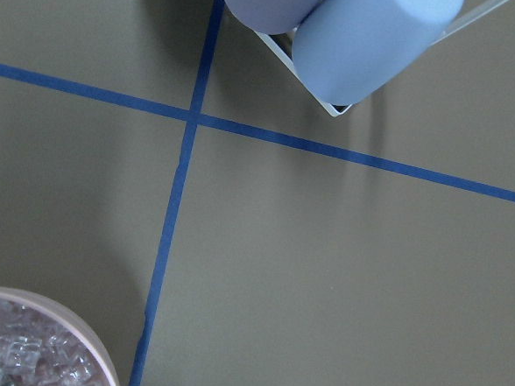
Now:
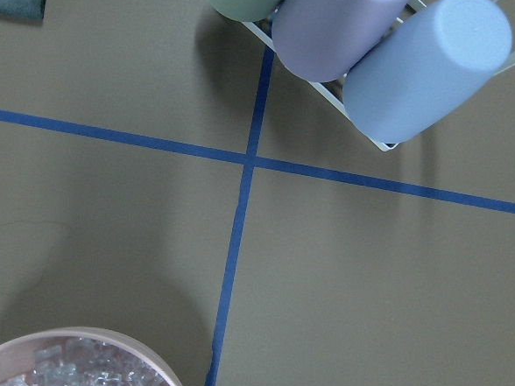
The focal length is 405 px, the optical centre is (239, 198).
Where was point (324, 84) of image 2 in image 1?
[273, 37]
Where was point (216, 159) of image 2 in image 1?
[157, 114]
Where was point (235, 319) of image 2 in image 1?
[170, 284]
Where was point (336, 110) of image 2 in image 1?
[286, 68]
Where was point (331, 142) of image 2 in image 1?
[280, 103]
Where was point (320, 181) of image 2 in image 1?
[266, 144]
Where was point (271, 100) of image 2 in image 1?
[219, 53]
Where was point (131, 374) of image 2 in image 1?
[53, 339]
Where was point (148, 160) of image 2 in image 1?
[80, 110]
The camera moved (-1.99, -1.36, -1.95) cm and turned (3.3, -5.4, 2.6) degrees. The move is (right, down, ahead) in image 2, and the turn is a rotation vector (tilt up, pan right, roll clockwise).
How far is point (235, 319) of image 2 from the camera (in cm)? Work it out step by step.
Same point in image 1: (170, 284)
Lens distortion: small
Without the rotation = (170, 284) rotated by (-3.3, 5.4, -2.6) degrees = (213, 310)
Disparity in x = 213 - 235 = -22 px
Pixels from centre = 213 - 239 = -26 px
Depth = (focal length * move right - pixels from centre * move ahead) / disparity = (405 * (-1.99) - (-26) * (-1.95)) / (-22) = (-805.95 - 50.7) / (-22) = -856.65 / (-22) = 38.9 cm
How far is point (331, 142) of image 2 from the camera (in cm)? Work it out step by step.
Same point in image 1: (280, 103)
Lens distortion: small
Without the rotation = (280, 103) rotated by (-3.3, 5.4, -2.6) degrees = (314, 124)
Disparity in y = 124 - 142 = -18 px
Pixels from centre = 124 - 198 = -74 px
Depth = (focal length * move down - pixels from centre * move ahead) / disparity = (405 * (-1.36) - (-74) * (-1.95)) / (-18) = (-550.8 - 144.3) / (-18) = -695.1 / (-18) = 38.6 cm
